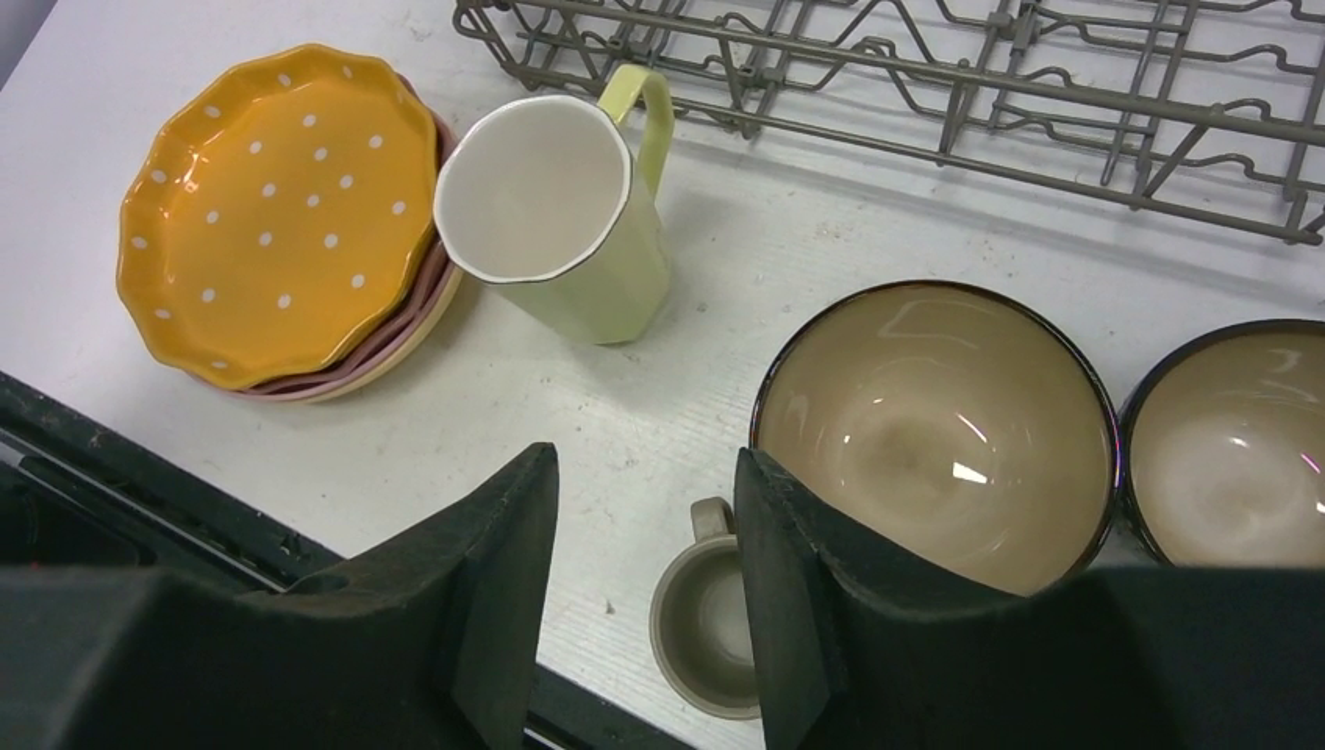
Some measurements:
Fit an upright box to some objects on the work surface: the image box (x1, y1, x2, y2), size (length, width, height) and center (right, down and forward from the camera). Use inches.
light green mug: [434, 66, 673, 344], [4.0, 3.3, 4.5], [-1.1, -2.5, 12.3] in

